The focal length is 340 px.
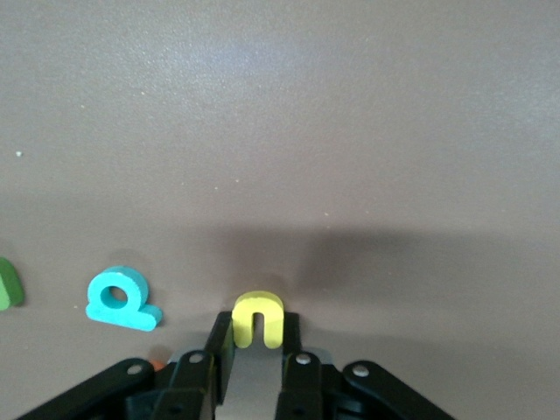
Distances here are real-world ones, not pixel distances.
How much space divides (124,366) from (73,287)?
65mm

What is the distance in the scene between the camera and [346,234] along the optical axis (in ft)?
0.49

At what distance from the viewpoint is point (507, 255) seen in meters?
0.15

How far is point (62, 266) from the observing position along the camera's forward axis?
6.04 inches

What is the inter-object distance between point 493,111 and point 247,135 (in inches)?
4.11

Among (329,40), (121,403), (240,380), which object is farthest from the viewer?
(240,380)

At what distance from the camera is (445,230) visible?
14.9 centimetres

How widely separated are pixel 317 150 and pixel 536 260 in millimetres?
111

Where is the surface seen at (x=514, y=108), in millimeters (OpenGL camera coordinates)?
(98, 44, -142)

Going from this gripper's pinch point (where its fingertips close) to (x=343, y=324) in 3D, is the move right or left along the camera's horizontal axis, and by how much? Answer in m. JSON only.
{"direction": "right", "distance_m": 0.039}

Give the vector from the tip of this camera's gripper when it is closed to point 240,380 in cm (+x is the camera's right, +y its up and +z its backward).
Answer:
(-0.9, -2.1, 0.4)

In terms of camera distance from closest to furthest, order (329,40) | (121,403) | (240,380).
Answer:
(121,403)
(329,40)
(240,380)

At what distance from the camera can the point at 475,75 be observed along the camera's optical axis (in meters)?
0.14

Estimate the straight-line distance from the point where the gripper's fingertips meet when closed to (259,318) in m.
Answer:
0.01

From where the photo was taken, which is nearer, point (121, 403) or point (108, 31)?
point (121, 403)

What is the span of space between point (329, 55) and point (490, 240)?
4.21 inches

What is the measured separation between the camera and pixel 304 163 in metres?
0.15

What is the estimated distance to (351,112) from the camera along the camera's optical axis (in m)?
0.14

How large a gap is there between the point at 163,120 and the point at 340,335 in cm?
12.5

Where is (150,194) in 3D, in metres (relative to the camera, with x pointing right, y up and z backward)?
(-0.058, 0.007, -0.148)

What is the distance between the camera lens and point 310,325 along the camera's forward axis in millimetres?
156

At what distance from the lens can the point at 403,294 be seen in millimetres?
153

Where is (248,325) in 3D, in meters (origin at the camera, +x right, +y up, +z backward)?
(-0.015, -0.050, -0.148)

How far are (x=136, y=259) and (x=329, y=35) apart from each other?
0.419 feet

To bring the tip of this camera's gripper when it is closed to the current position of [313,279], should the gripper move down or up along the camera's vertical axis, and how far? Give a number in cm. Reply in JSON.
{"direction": "up", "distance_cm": 2.9}

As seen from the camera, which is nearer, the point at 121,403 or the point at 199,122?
the point at 121,403
